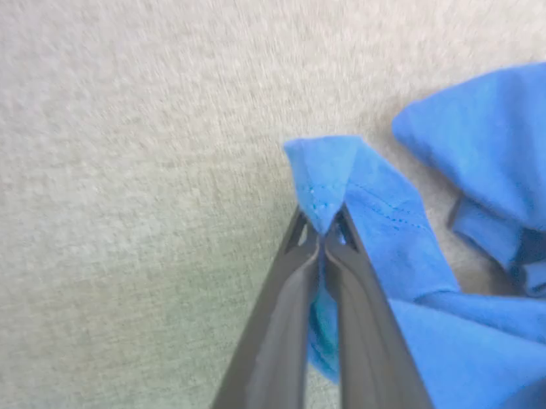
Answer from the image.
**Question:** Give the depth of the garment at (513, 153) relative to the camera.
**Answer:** Depth: 11.0 cm.

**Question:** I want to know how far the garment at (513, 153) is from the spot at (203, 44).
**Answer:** approx 13.6 cm

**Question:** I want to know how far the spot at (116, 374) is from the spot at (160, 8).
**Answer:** My estimate is 15.3 cm.

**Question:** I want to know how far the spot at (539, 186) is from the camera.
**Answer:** The camera is 10.6 cm from the spot at (539, 186).

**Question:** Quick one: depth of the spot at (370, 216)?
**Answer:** Its depth is about 12.2 cm.

